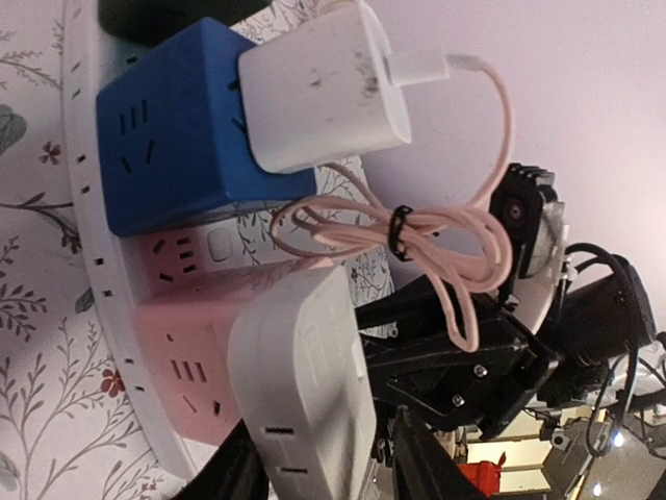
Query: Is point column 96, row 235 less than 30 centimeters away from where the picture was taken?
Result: Yes.
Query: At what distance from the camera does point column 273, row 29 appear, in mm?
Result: About 309 millimeters.
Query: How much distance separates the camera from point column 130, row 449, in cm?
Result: About 12.7 centimeters.
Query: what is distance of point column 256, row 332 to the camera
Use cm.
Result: About 6.8 centimeters.
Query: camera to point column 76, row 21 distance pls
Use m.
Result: About 0.117 meters.
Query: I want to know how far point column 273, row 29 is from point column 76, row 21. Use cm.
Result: About 23.0 centimeters.
